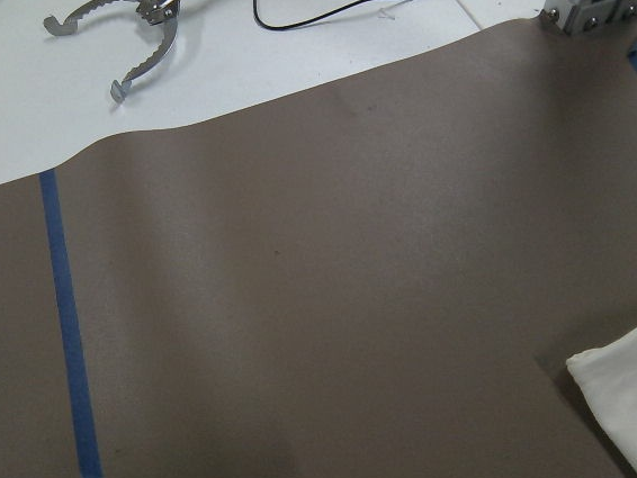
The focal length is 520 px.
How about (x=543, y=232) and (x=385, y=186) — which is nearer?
(x=543, y=232)

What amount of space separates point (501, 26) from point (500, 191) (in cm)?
14.7

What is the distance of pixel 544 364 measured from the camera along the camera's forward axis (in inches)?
10.35

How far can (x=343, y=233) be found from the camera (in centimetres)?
30.8

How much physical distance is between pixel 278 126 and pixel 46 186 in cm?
15.4

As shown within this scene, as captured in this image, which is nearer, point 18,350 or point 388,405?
point 388,405

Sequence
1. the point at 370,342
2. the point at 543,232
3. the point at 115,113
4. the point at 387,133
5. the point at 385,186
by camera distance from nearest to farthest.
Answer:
the point at 370,342
the point at 543,232
the point at 385,186
the point at 387,133
the point at 115,113

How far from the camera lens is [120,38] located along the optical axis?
1.850 ft

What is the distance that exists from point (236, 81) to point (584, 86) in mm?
315

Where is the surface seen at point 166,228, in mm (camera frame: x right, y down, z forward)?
(-92, -6, 315)

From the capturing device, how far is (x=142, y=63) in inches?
20.43

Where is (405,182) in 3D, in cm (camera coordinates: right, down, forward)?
(5.4, -3.5, 32.4)

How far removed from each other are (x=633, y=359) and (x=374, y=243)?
0.141 meters

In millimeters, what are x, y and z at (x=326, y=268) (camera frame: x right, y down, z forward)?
(5, 17, 297)

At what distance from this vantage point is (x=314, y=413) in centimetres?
25.6

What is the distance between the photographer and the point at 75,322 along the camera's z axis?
0.940 feet

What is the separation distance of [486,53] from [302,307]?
232mm

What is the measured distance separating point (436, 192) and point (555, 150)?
0.083 metres

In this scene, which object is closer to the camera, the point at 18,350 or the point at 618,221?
the point at 18,350

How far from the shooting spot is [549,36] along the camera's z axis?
381 millimetres

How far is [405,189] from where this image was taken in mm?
321

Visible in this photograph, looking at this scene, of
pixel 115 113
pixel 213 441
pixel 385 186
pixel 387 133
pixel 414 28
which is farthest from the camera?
pixel 414 28

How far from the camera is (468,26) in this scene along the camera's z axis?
553mm
